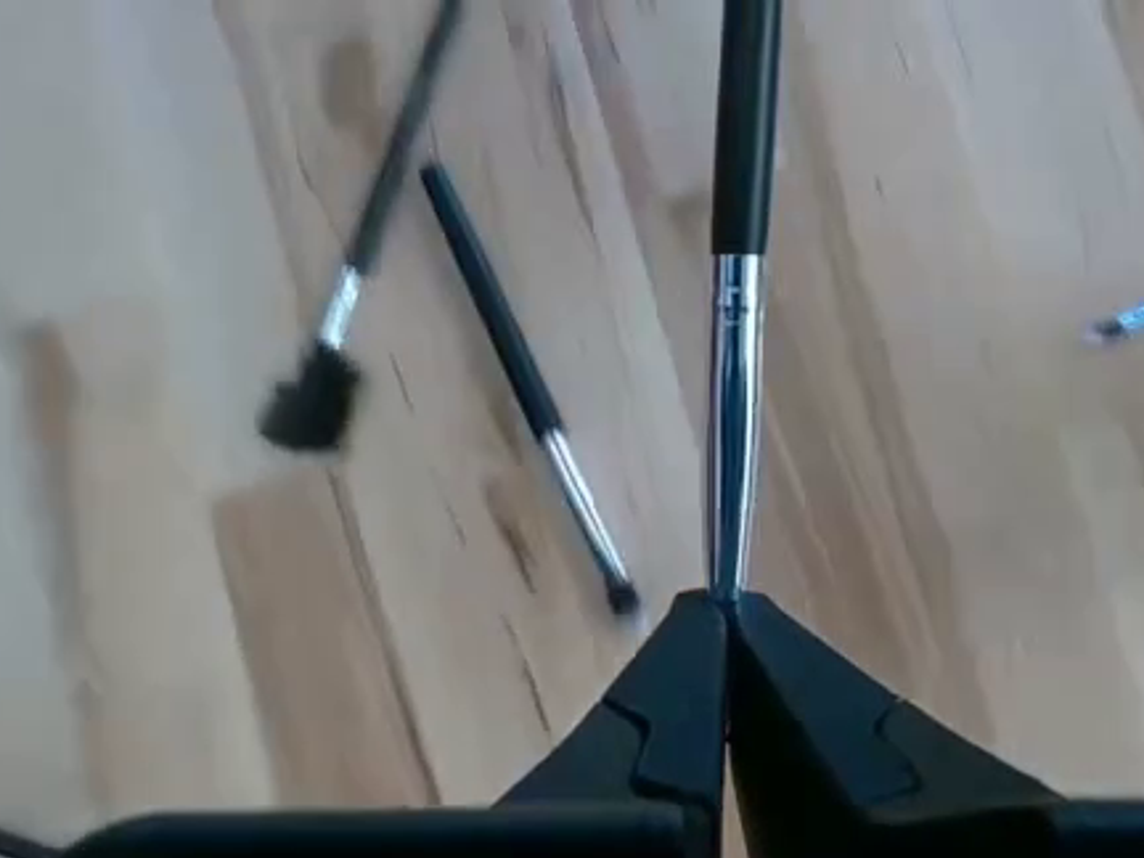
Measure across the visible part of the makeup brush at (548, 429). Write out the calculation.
Physical size ≈ 13.3 cm
Endpoints: (428, 164), (631, 613)
Size in pixels = sqrt((631 - 428)^2 + (613 - 164)^2) = 493 px
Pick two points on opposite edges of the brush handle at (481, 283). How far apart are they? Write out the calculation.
Physical size ≈ 8.1 cm
Endpoints: (427, 165), (549, 430)
Size in pixels = sqrt((549 - 427)^2 + (430 - 165)^2) = 292 px
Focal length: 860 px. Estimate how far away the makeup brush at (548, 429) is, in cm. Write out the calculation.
Distance = focal length * physical size / size in pixels = 860 * 13.3 / 493 = 23.2 cm
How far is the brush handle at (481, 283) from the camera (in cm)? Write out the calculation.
Distance = focal length * physical size / size in pixels = 860 * 8.1 / 292 = 23.9 cm
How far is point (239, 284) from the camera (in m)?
0.238
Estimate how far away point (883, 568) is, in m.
0.217
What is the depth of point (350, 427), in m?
0.232
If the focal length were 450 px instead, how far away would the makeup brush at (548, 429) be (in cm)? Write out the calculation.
Distance = focal length * physical size / size in pixels = 450 * 13.3 / 493 = 12.1 cm
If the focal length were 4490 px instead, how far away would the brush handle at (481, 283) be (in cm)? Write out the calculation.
Distance = focal length * physical size / size in pixels = 4490 * 8.1 / 292 = 124.6 cm
